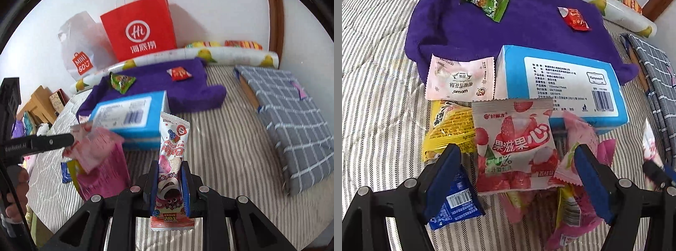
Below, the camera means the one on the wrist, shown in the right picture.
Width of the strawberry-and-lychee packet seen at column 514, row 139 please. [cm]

5.6

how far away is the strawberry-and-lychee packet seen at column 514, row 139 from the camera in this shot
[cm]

12.7

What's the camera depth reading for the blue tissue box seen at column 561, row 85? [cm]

17.6

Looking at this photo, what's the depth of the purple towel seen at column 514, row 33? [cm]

27.2

